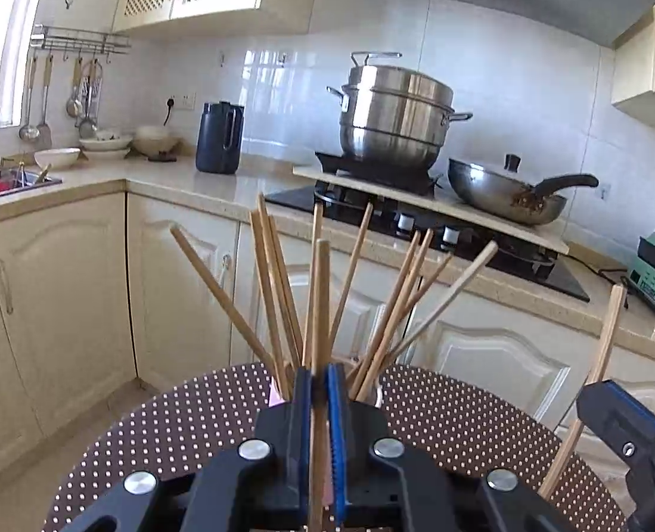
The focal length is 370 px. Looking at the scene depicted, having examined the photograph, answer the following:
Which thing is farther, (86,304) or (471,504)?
(86,304)

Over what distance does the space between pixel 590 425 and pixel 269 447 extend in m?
0.134

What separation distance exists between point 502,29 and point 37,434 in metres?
1.911

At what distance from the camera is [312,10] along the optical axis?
1117mm

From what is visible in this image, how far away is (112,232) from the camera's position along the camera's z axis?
2.965ft

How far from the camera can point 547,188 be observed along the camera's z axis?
2.038 ft

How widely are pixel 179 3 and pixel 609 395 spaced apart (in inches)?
56.96

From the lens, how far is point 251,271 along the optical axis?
2.696 ft

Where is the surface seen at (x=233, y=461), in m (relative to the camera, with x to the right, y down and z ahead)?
(-0.021, 0.043, 0.071)

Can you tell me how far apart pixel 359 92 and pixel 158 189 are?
55.6 centimetres

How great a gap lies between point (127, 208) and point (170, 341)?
0.416 metres

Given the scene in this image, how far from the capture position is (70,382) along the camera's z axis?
855mm

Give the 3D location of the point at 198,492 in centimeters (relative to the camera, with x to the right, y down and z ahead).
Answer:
(-2.6, 4.5, 6.0)

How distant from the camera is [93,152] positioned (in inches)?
44.38

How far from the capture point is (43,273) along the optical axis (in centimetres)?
71.2

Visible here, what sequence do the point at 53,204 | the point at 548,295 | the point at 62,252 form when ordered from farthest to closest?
the point at 62,252
the point at 53,204
the point at 548,295

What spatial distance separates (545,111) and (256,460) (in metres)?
1.248

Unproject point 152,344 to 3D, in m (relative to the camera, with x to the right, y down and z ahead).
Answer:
(-0.566, 0.248, 1.071)

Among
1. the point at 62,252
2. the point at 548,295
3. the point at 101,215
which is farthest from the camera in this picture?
the point at 101,215

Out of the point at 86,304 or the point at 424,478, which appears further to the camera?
the point at 86,304

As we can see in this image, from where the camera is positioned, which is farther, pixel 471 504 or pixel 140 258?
pixel 140 258

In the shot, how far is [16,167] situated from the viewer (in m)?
0.844

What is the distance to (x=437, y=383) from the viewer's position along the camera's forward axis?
1.498 feet
